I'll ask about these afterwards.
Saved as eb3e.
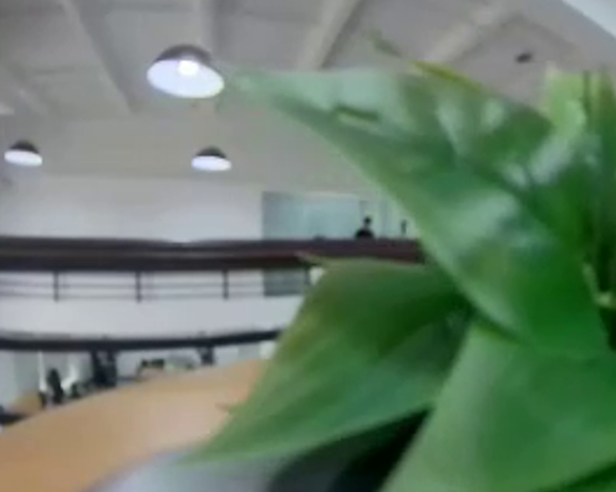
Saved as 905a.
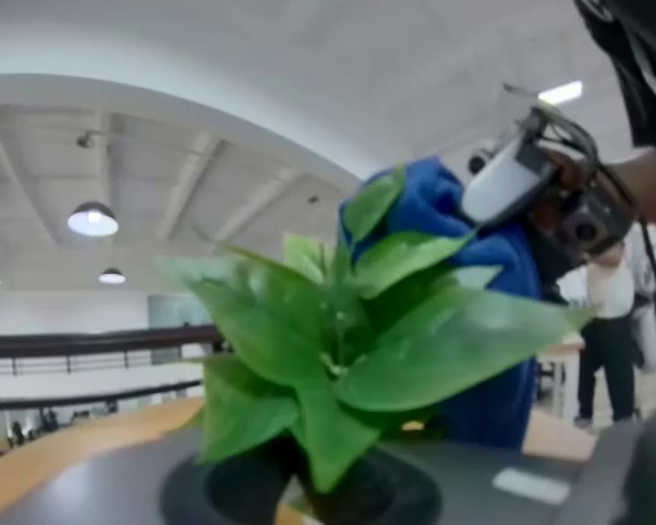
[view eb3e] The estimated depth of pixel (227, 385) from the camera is 0.6 metres.
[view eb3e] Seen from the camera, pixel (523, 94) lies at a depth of 4.6 metres.
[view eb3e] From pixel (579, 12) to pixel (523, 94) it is 4.2 metres.
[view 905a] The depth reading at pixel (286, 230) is 6.0 metres.
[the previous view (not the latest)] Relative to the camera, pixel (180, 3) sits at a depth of 3.6 metres.
